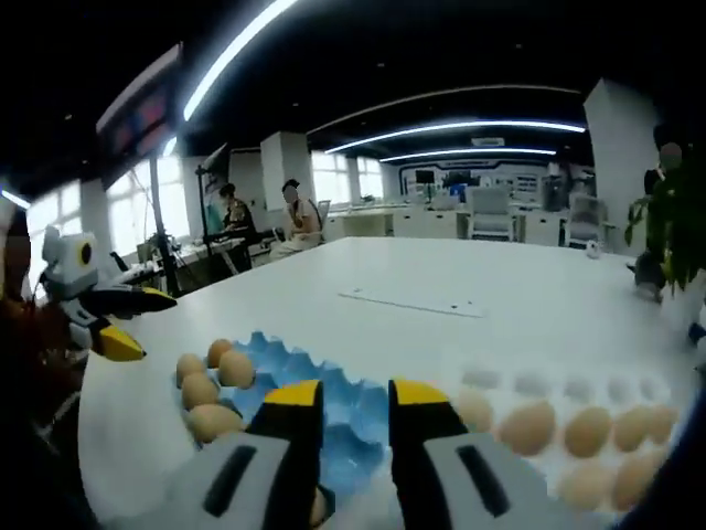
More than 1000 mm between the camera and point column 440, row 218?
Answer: yes
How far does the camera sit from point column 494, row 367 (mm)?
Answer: 209
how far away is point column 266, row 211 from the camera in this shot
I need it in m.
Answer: 4.617
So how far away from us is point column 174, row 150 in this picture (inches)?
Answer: 114.0
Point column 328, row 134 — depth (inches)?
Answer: 175.1
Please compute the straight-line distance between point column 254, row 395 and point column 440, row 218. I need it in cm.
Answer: 246.6
